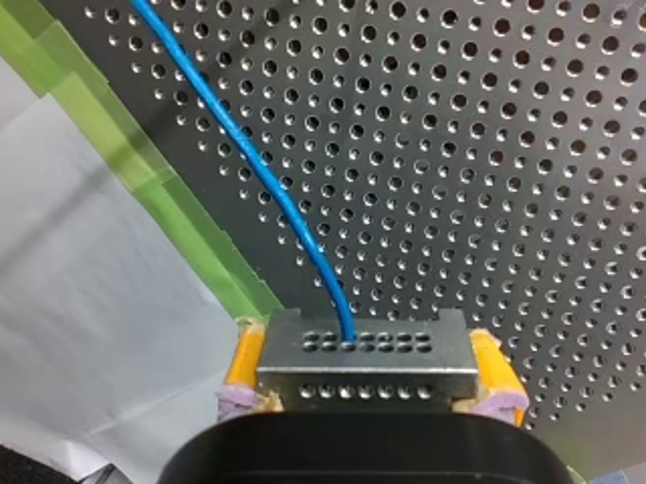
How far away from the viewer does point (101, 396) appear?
1.895 feet

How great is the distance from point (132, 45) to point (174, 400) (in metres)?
0.30

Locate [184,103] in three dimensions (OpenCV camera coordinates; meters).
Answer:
(-0.087, -0.087, 0.392)

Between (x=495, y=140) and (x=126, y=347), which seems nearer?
(x=495, y=140)

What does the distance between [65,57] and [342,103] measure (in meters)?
0.18

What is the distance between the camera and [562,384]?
0.41 metres

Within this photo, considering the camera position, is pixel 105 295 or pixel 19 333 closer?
pixel 105 295

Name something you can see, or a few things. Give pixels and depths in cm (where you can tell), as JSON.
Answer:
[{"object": "white paper sheet", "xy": [31, 303], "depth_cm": 52.8}, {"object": "silver metal connector block", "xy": [364, 349]}]

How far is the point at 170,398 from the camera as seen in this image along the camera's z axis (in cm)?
54.3

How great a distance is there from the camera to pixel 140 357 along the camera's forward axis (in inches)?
20.87

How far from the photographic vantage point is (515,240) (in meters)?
0.38

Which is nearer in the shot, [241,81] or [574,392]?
[241,81]

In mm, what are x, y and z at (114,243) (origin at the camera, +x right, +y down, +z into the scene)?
(-156, 1, 467)

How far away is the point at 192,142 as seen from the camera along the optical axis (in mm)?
402

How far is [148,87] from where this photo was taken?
393 millimetres

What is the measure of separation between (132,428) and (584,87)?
494 millimetres

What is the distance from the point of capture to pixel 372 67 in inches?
13.76

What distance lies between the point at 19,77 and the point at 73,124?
0.142ft
